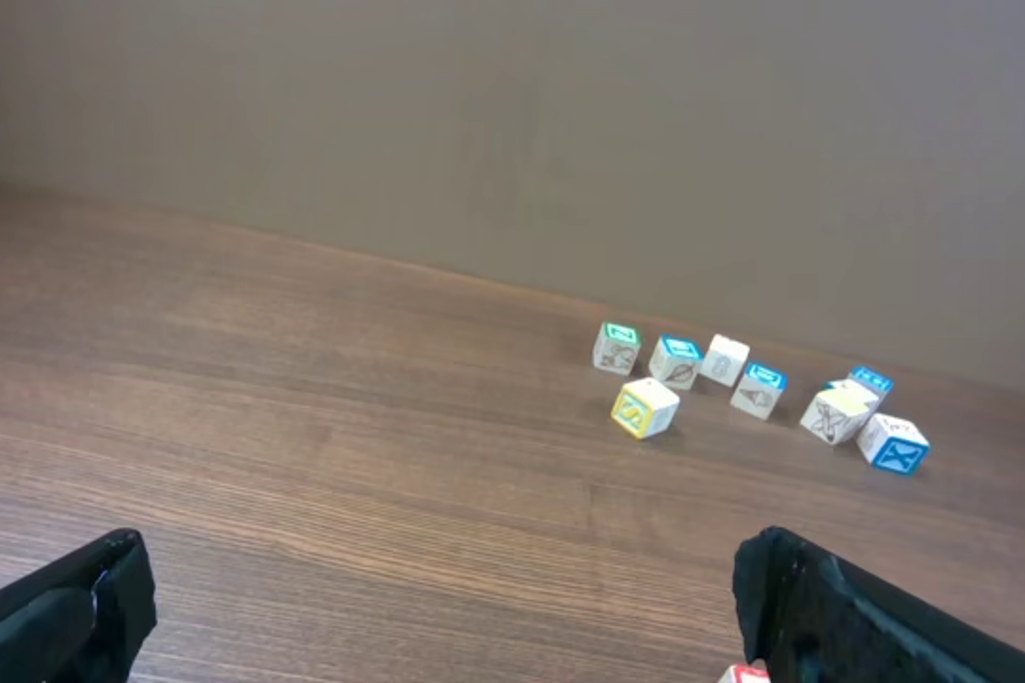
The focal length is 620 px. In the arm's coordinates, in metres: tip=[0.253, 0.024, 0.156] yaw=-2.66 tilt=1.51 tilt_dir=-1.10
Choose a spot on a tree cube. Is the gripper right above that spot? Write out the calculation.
Tree cube: at (646, 406)
Spot straight below the gripper: below the picture
Error right in the picture: about 0.162 m
Error up in the picture: about 0.283 m
Picture right, in the arm's axes = (cos(yaw), sin(yaw)) = (cos(-2.66), sin(-2.66)) = (-0.886, -0.463)
Picture up, in the arm's axes = (-sin(yaw), cos(yaw)) = (0.463, -0.886)
Move = error right * picture right + error up * picture up = 0.162 * (-0.886, -0.463) + 0.283 * (0.463, -0.886) = (-0.013, -0.326) m
New position = tip + move = (0.253, 0.024) + (-0.013, -0.326) = (0.240, -0.302) m
Distance to move = sqrt((-0.013)^2 + (-0.326)^2) = 0.326 m
Lined up (within 0.02 m)? 0.326 >= 0.02, so no
